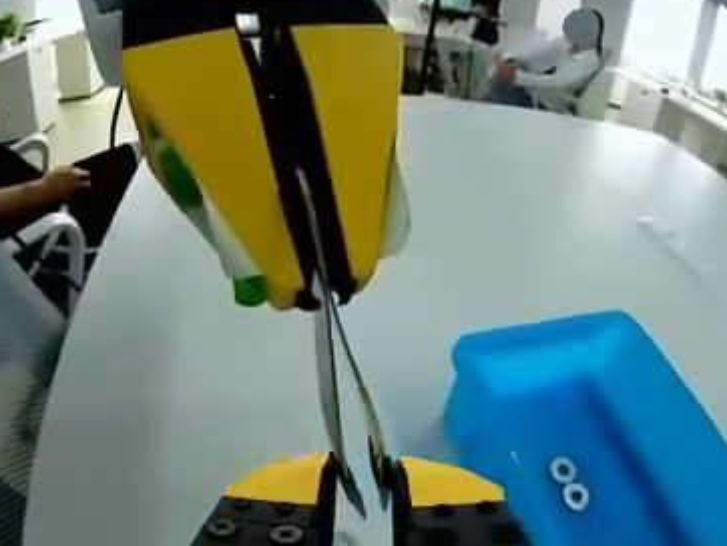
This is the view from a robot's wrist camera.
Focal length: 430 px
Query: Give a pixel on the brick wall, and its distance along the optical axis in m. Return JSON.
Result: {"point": null, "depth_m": null}
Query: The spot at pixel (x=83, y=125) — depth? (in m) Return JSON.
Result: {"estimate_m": 2.56}
